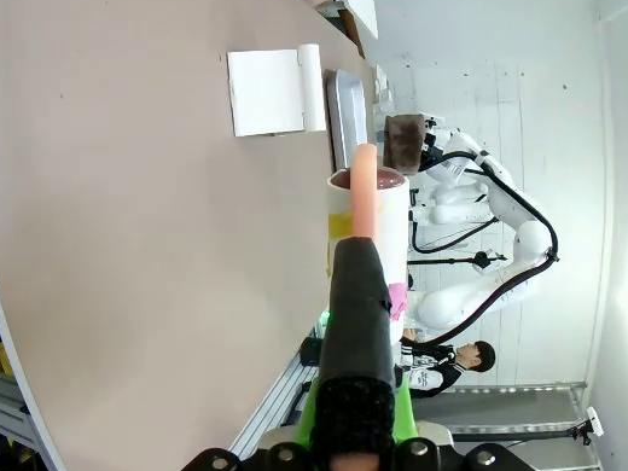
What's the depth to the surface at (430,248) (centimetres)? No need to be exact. It's roughly 254 cm from the lens.
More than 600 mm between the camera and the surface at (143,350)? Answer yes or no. no
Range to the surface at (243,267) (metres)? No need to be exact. The camera is 0.52 m from the surface at (243,267).
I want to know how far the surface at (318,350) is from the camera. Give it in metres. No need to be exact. The depth is 1.10 m.
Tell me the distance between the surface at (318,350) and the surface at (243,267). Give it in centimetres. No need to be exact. Straight line: 65 cm.
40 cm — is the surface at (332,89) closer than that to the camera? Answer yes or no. no
